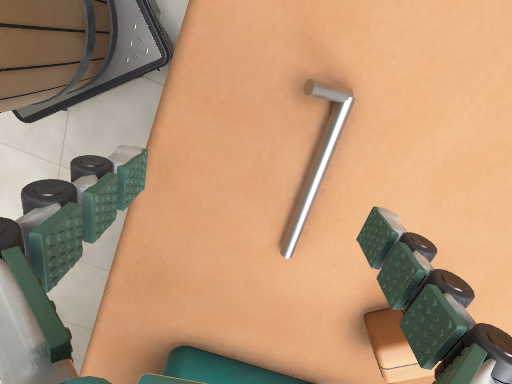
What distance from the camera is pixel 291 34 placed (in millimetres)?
185

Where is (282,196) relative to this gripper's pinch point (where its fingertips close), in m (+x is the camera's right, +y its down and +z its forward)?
(0.020, 0.001, 0.089)

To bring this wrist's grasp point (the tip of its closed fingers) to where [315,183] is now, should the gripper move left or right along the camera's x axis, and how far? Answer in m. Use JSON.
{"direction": "right", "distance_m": 0.044}

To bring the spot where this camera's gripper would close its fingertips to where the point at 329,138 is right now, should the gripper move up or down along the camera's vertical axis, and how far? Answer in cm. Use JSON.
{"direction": "up", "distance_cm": 4.1}

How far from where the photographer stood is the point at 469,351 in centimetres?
7.9

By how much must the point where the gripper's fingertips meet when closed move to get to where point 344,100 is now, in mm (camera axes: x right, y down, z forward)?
(57, -63, 42)

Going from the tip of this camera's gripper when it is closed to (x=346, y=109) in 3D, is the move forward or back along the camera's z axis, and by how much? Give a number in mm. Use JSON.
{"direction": "forward", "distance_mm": 45}

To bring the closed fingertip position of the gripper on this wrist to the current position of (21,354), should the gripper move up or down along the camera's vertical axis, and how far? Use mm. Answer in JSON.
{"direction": "down", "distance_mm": 29}

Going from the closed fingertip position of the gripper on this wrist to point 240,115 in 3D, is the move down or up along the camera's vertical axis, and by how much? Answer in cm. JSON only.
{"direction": "up", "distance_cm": 5.8}

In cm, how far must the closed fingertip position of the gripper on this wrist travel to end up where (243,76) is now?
9.5

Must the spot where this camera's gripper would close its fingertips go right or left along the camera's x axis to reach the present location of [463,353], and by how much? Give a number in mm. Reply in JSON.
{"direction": "right", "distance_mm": 56}

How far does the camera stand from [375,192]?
23.6 centimetres

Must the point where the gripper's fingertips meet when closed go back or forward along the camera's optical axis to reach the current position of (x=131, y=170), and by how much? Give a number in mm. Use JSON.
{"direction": "back", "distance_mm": 24}

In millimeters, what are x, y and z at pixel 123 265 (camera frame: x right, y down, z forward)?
(-127, 70, 276)

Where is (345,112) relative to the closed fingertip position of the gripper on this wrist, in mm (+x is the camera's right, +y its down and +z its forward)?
(59, -56, 46)

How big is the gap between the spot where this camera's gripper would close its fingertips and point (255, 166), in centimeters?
8.1

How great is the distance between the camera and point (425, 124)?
210 millimetres

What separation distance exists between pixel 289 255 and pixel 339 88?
14.1 cm
